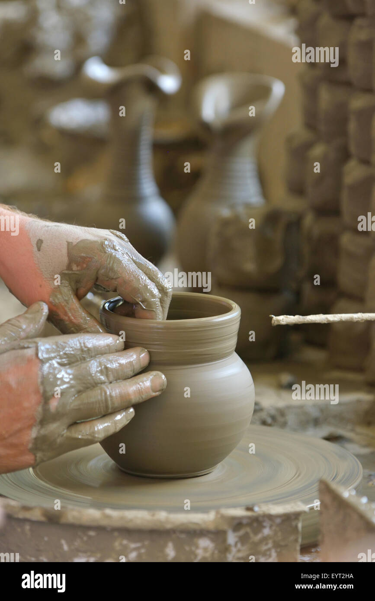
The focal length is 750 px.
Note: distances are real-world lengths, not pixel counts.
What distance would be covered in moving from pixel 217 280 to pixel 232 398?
1889mm

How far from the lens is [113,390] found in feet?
6.09

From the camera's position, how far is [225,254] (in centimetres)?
373

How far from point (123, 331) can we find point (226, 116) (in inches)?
105

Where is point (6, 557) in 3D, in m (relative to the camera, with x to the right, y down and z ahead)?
(-0.44, 0.63, 1.83)

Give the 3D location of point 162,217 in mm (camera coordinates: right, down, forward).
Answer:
(-165, -548, 4949)

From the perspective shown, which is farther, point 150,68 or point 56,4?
point 56,4

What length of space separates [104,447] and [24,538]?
0.35 m

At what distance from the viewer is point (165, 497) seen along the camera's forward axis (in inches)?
75.3

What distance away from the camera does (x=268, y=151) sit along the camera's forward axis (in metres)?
6.08

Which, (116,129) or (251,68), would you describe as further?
(251,68)

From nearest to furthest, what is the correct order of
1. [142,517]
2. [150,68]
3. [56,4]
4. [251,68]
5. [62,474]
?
[142,517]
[62,474]
[150,68]
[251,68]
[56,4]

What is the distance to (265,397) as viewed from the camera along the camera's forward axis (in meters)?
3.07

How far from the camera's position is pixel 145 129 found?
4867mm

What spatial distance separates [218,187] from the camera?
4.40 metres

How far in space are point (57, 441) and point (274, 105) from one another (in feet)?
9.63

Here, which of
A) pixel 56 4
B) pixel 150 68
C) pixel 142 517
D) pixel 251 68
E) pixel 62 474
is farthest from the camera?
pixel 56 4

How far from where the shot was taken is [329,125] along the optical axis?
3.61 m

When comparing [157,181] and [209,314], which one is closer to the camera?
[209,314]

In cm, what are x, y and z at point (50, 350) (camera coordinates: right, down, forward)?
(-33, 12, 182)

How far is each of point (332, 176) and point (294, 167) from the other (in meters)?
0.50

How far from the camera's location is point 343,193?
11.2 feet

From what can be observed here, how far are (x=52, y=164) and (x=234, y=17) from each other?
2407 millimetres
